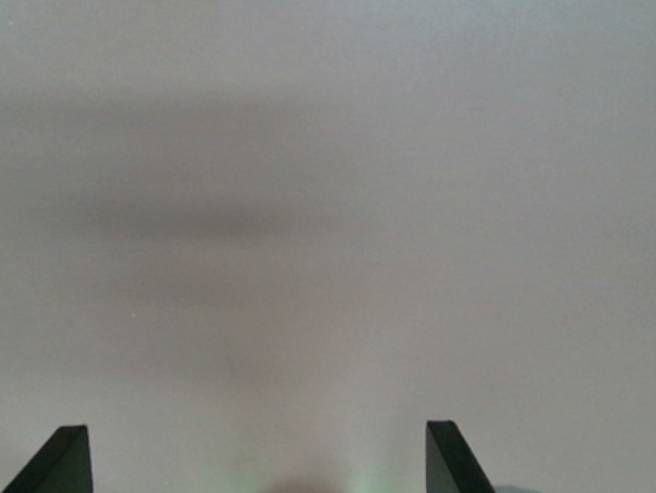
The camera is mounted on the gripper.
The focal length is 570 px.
What's nearer the camera in this picture, the spot at (529,19) or the spot at (571,303)?
=> the spot at (529,19)
As seen in the photo, which lies farther from the camera: the spot at (529,90) or the spot at (295,349)?
=> the spot at (295,349)
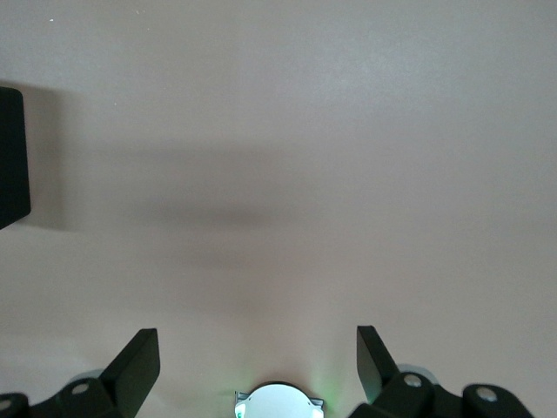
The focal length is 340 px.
What's nearer the camera in this picture, the spot at (324,22) or the spot at (401,259)?
=> the spot at (324,22)
